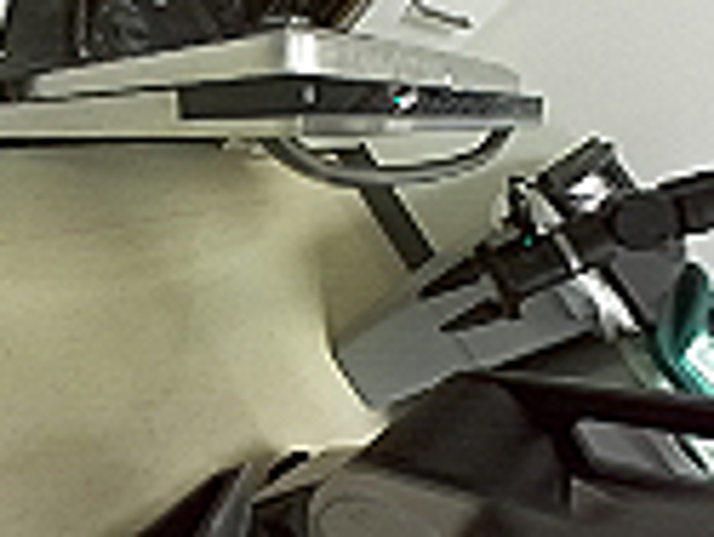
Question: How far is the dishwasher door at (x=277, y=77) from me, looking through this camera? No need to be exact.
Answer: Close to 0.43 meters.

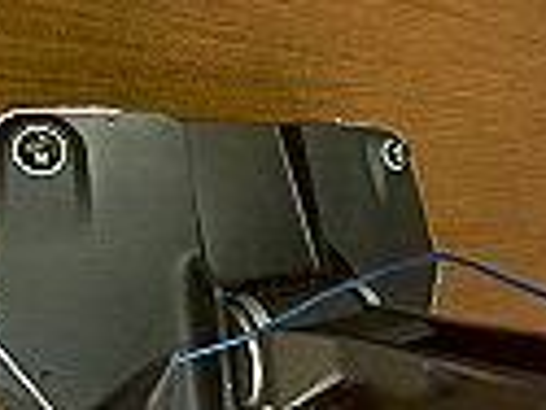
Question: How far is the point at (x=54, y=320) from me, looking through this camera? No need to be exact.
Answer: Close to 0.39 meters.

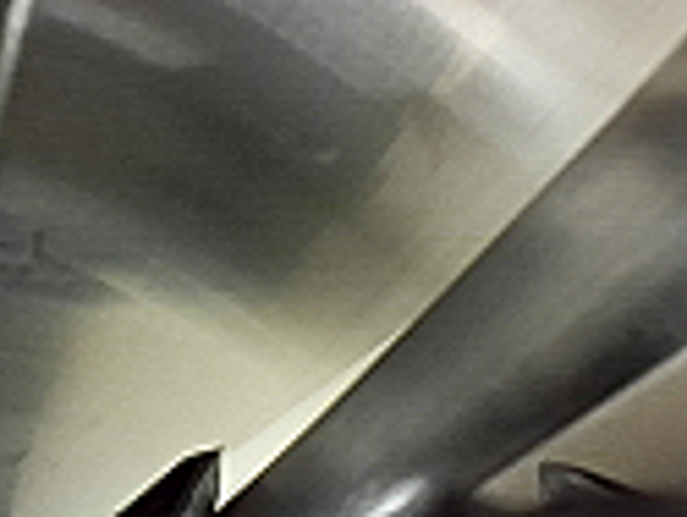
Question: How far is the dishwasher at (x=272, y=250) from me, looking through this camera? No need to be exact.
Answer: Close to 0.22 meters.

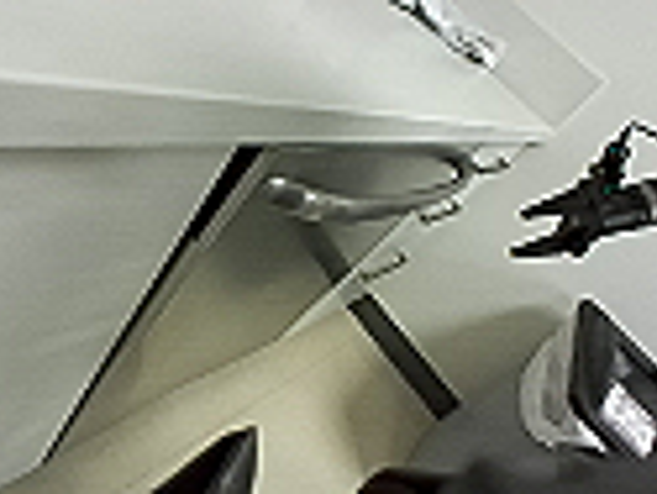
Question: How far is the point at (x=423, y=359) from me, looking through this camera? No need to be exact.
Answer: Close to 1.60 meters.

